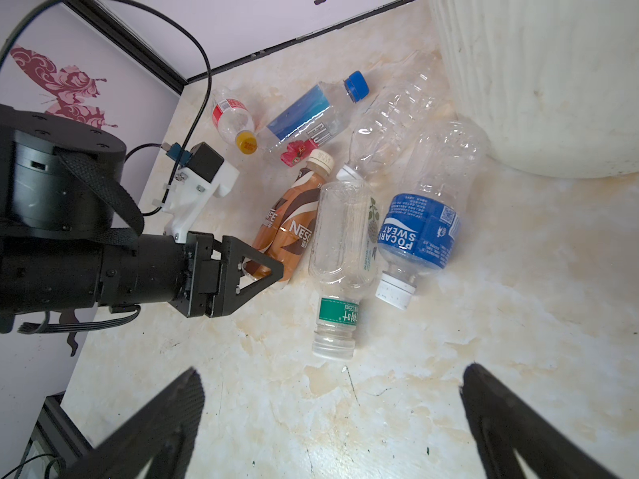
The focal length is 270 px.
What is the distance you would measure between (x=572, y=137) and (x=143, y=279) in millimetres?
338

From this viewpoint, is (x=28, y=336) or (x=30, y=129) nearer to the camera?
(x=30, y=129)

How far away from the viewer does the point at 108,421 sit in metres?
0.463

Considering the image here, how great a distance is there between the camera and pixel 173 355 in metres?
0.427

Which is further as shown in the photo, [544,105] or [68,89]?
[68,89]

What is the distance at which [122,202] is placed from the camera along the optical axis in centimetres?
20.0

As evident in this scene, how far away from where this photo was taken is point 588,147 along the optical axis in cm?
17.8

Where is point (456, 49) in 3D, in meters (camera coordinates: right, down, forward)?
(0.097, -0.125, 0.180)

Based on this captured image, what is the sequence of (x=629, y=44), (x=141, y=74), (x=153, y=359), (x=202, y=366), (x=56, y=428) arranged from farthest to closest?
(x=141, y=74)
(x=56, y=428)
(x=153, y=359)
(x=202, y=366)
(x=629, y=44)

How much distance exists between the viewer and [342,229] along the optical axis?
274 mm

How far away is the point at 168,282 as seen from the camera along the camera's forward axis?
0.799 feet

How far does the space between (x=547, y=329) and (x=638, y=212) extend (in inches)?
4.23

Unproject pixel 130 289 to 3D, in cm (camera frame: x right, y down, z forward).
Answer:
(-15.2, 3.7, 22.5)

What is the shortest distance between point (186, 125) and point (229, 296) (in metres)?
0.521

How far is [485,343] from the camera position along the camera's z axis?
0.224 metres

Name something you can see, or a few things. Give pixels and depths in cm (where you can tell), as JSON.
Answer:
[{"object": "green-band bottle", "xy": [341, 248]}, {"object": "blue-label bottle", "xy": [419, 232], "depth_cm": 21.9}]

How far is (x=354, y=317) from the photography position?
26.1 cm

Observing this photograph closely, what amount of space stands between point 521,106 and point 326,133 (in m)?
0.243
